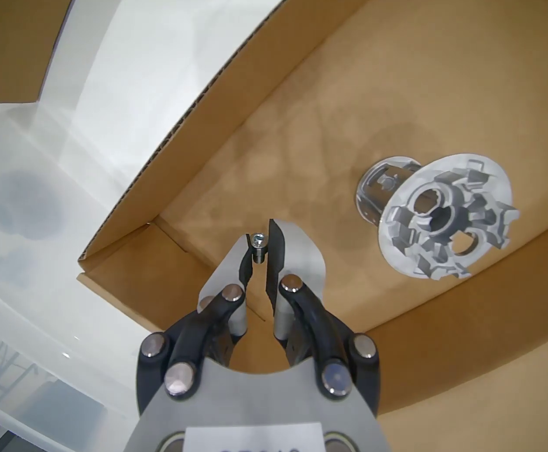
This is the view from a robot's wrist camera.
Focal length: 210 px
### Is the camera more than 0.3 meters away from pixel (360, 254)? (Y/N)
N

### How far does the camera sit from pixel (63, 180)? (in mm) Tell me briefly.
Relative to the camera, pixel (63, 180) sits at a depth of 151 millimeters.

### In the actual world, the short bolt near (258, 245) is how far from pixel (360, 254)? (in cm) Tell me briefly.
The Euclidean distance from the short bolt near (258, 245) to pixel (360, 254) measures 9.6 centimeters.

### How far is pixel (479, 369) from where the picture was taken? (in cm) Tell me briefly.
In this image, the depth of pixel (479, 369) is roughly 12.7 centimeters.

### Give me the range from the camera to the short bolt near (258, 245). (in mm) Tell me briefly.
The depth of the short bolt near (258, 245) is 117 millimeters.

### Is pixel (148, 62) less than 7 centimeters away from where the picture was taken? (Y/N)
N

